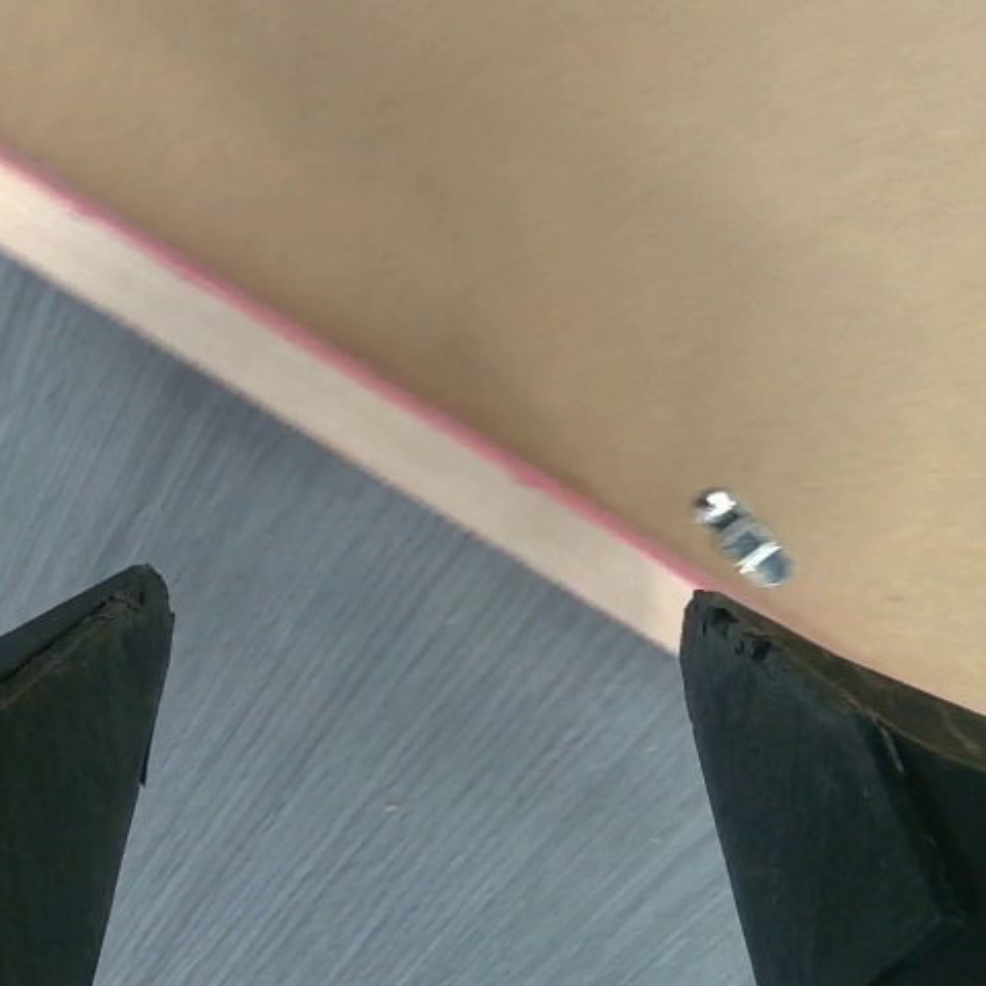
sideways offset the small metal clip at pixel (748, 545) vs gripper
right: 6.3 centimeters
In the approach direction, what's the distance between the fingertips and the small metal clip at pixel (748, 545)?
about 2.2 centimeters
